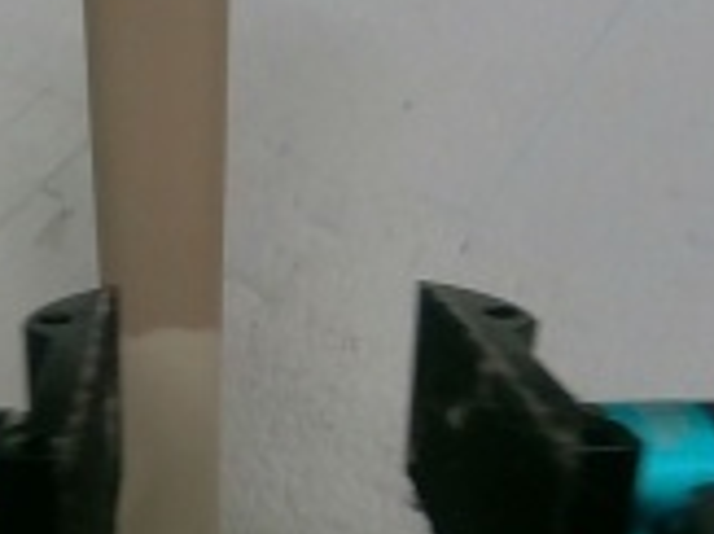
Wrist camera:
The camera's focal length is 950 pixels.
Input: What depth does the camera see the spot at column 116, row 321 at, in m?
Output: 0.097
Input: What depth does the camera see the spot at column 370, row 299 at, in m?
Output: 0.164
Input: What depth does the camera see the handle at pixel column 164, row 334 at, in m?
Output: 0.123
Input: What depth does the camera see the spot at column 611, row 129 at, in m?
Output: 0.195
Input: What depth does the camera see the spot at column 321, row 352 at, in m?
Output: 0.156
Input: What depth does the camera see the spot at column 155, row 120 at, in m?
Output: 0.122
